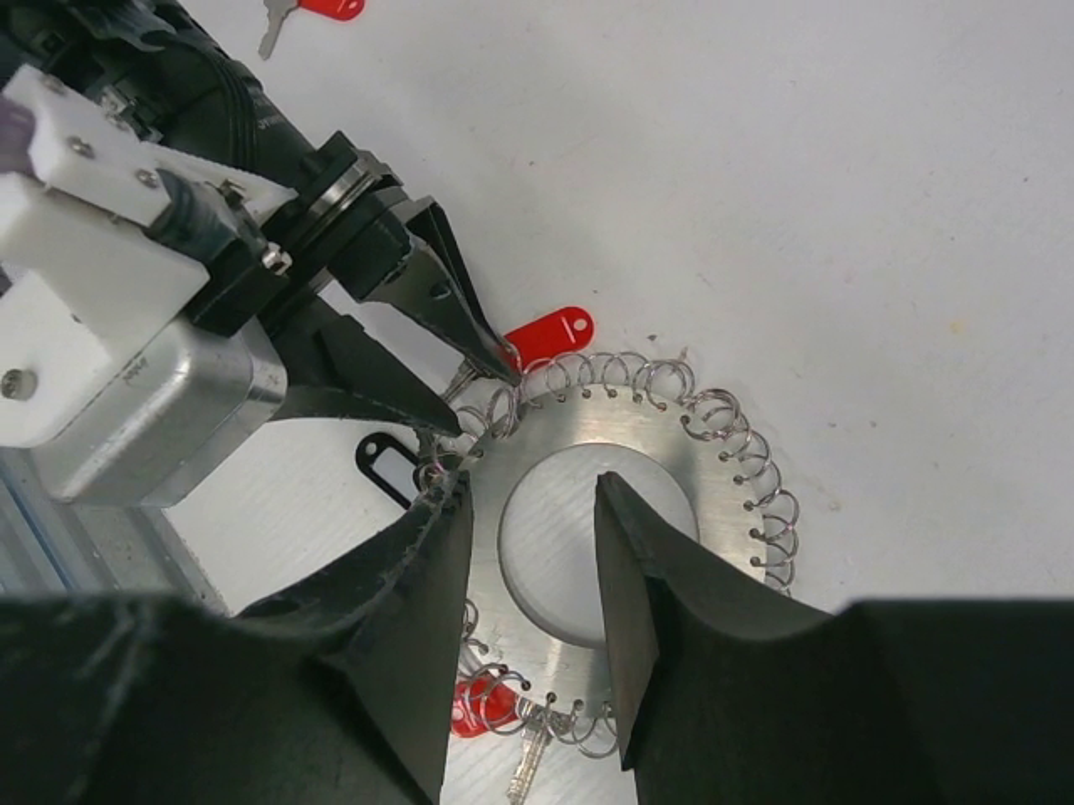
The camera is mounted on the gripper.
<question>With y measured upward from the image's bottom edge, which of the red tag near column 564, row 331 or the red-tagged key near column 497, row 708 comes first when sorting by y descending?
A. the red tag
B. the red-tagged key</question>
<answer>A. the red tag</answer>
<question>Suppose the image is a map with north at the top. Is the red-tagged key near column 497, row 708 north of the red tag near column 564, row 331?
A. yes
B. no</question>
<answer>B. no</answer>
